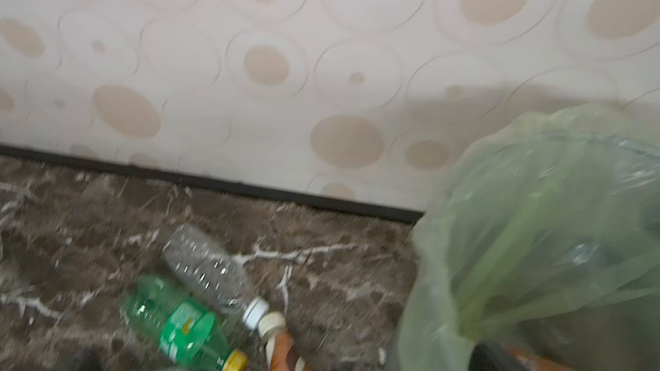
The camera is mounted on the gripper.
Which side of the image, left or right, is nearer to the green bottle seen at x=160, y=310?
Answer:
left
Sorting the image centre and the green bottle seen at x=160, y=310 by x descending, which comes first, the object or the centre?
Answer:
the centre
